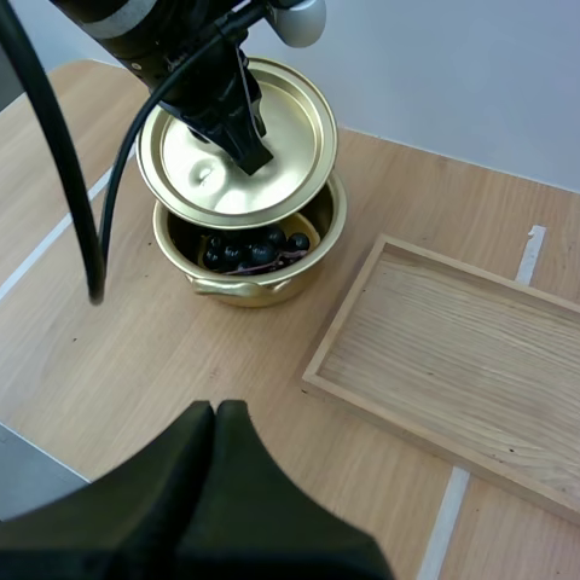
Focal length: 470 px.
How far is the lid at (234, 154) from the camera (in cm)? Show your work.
True size ≈ 15.9 cm
Opposite edges: (157, 195), (328, 106)
Size in the image = √((328 - 157)² + (195 - 106)²) = 193 px
Depth = focal length × true size / size in the image = 470 × 15.9 / 193 = 38.7 cm
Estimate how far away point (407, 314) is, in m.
0.402
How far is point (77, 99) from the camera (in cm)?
62.5
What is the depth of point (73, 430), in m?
0.383
